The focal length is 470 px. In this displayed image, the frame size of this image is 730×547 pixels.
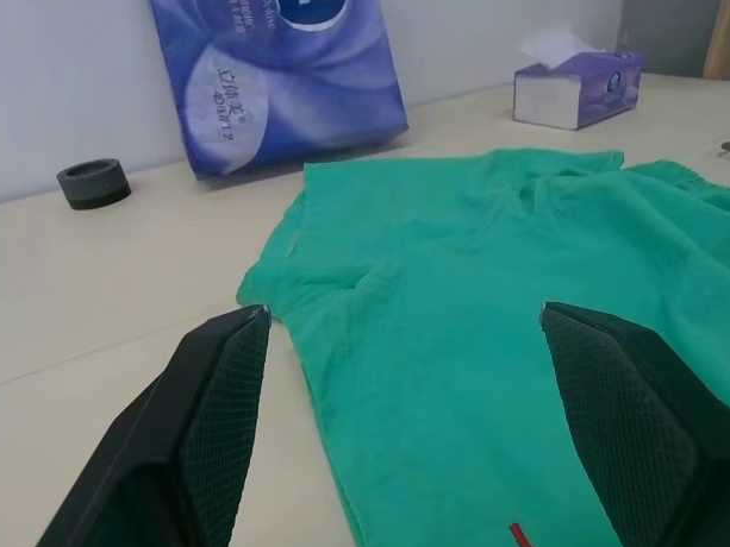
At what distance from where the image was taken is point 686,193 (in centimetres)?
29.7

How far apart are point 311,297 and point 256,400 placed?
0.19 m

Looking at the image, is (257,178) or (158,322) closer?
(158,322)

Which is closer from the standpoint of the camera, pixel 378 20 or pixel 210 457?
pixel 210 457

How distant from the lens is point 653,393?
0.07 metres

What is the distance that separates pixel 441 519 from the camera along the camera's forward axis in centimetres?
15.9

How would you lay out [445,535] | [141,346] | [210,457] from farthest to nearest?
[141,346] → [445,535] → [210,457]

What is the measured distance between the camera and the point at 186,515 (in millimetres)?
62

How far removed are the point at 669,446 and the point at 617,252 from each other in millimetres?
248

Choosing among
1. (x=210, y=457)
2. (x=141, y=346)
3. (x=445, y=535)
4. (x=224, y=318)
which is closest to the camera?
(x=210, y=457)

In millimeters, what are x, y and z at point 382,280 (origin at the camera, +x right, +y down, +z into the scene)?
(11, 4, 275)

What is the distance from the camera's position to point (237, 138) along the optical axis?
491 mm

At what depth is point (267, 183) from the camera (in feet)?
1.65

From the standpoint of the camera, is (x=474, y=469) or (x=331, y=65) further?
(x=331, y=65)

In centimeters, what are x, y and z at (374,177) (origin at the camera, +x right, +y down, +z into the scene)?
(0.9, -9.0, 44.0)

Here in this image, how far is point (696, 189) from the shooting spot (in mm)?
322

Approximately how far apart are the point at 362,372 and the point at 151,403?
0.16 m

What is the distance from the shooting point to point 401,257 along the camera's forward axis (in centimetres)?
29.8

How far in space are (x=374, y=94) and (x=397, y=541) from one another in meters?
0.47

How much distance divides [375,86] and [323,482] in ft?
1.50

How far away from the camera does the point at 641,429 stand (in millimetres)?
67

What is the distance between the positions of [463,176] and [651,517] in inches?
14.71

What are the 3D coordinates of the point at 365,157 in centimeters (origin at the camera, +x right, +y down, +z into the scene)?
(0.0, -13.4, 54.2)
